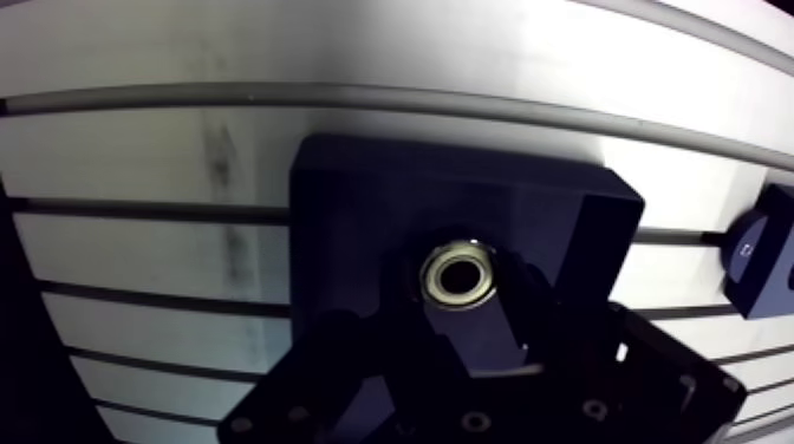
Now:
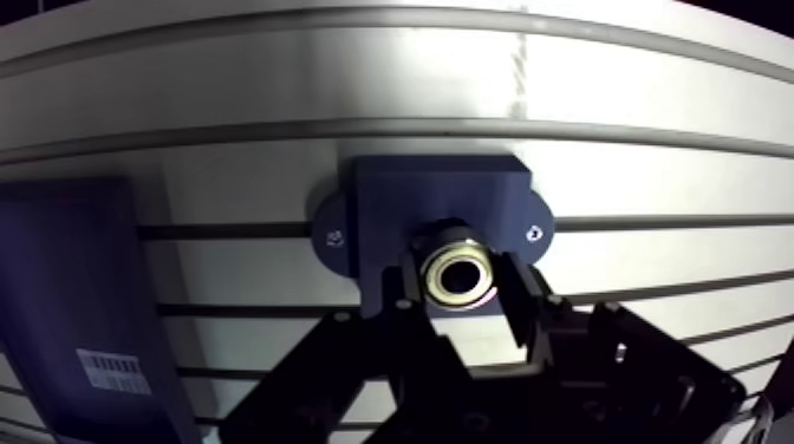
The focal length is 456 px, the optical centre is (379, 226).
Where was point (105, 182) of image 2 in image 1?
[583, 168]
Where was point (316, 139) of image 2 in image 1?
[758, 164]
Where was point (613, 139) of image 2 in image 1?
out of view
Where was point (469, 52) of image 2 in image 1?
out of view
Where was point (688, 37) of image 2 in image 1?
out of view
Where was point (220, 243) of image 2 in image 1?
[656, 248]
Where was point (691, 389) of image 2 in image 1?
on the gripper
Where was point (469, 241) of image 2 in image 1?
moved
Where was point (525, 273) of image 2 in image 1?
on the gripper
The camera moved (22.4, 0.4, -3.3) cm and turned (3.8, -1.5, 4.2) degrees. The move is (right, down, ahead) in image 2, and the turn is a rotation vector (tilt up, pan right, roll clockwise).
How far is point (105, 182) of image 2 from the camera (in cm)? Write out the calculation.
In image 1: (583, 168)
Lens distortion: too large to triangulate
Depth: about 20.0 cm
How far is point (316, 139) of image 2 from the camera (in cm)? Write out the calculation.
In image 1: (758, 164)
Lens distortion: too large to triangulate
Depth: about 20.1 cm
